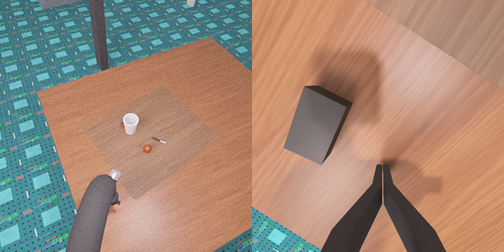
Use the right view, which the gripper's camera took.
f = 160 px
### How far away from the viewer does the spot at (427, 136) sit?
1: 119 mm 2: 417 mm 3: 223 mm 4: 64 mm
1

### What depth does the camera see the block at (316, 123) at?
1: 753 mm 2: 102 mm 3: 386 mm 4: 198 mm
2

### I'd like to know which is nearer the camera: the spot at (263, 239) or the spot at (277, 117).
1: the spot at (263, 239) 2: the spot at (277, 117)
2

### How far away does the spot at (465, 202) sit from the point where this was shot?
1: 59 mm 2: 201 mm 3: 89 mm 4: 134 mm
4

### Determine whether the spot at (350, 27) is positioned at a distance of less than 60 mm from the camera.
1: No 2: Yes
1

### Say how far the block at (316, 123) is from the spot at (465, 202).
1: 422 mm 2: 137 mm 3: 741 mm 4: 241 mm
2

